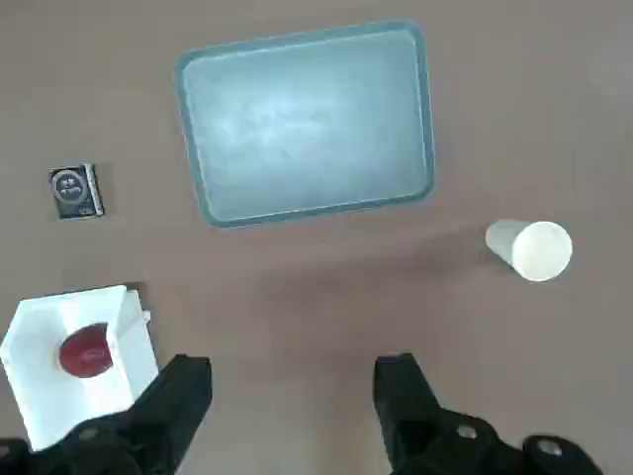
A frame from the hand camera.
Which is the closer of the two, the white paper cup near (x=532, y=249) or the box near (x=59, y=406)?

The white paper cup is closer.

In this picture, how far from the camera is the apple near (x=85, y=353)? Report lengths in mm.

It's 547 mm away.

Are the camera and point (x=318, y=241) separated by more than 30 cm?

Yes.

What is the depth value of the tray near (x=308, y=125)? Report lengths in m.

Close to 0.552 m.

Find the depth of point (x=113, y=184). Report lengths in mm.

Estimated at 562 mm.

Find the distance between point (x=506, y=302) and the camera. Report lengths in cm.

It's roughly 61.9 cm from the lens.

